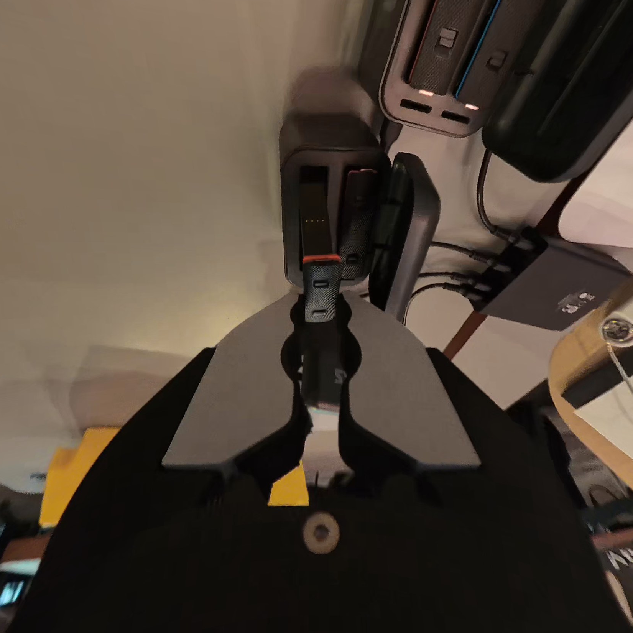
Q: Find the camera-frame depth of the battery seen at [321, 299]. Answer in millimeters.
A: 124 millimeters
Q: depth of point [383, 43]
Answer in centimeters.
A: 11.1 centimeters
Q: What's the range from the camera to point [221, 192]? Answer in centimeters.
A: 18.3 centimeters
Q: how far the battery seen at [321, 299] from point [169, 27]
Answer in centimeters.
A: 13.1 centimeters
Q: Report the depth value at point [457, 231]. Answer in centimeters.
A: 21.8 centimeters
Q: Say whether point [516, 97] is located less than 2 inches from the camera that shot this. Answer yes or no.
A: no
